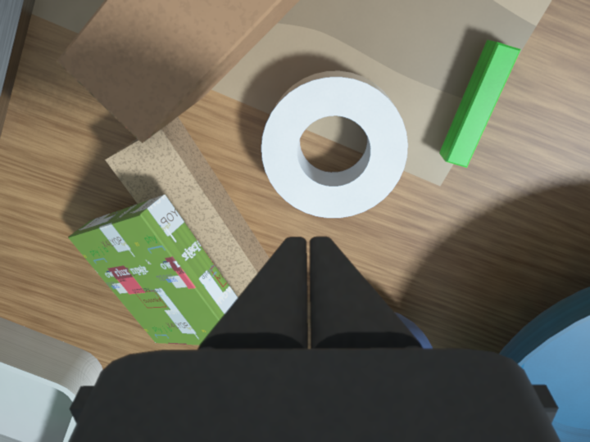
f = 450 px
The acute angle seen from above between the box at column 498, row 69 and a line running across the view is 75 deg.
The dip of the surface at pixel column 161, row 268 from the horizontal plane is 28 deg.
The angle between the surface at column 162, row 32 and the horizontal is 0 deg.
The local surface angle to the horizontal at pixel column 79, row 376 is 90 deg.
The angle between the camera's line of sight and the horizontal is 64 deg.
